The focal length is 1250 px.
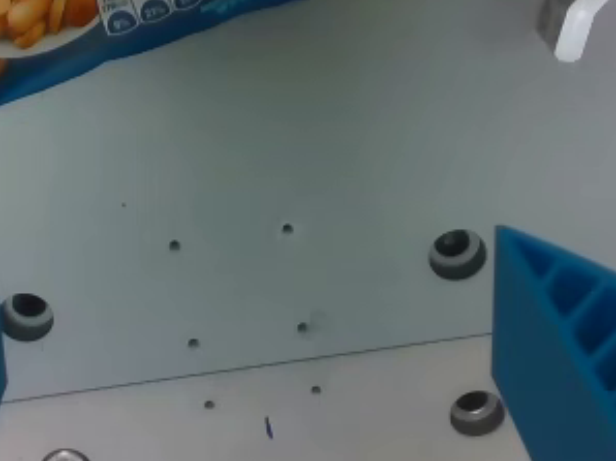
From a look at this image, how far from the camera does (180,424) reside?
1.628ft

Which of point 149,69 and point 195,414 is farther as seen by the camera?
point 195,414

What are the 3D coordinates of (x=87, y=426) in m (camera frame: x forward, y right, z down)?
(0.494, -0.087, 0.078)

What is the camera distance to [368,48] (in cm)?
42.1

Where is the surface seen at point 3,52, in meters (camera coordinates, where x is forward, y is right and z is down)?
(0.388, -0.096, -0.056)

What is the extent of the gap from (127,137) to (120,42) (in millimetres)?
51

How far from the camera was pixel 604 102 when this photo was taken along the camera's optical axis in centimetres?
43.7

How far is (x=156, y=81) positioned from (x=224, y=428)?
152 millimetres

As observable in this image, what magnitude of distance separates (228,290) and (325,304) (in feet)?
0.122

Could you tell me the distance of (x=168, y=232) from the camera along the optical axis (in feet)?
1.483

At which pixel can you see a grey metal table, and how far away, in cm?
(435, 77), 42.8 cm

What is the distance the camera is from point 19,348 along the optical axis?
0.473 m

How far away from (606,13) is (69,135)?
7.34 inches

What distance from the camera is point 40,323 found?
46.8 centimetres

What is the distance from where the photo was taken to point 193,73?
1.382 ft

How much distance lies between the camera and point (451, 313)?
0.477 meters
